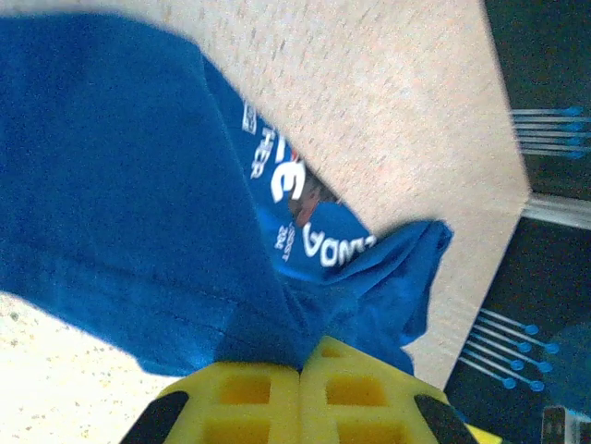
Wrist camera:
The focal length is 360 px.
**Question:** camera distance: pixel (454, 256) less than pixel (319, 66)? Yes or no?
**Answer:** No

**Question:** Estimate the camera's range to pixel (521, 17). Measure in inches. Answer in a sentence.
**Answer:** From the viewpoint of this photo, pixel (521, 17) is 17.3 inches away.

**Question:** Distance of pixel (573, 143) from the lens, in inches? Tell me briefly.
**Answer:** In camera coordinates, pixel (573, 143) has a depth of 22.9 inches.

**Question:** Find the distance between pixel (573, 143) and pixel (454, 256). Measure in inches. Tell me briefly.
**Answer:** The 3D distance between pixel (573, 143) and pixel (454, 256) comes to 10.6 inches.

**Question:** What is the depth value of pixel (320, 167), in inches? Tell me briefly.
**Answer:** Pixel (320, 167) has a depth from the camera of 12.9 inches.

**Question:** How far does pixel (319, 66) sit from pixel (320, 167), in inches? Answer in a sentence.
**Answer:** Pixel (319, 66) lies at a distance from pixel (320, 167) of about 3.4 inches.

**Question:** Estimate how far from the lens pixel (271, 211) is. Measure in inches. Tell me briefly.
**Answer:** By my estimate, pixel (271, 211) is 11.2 inches from the camera.

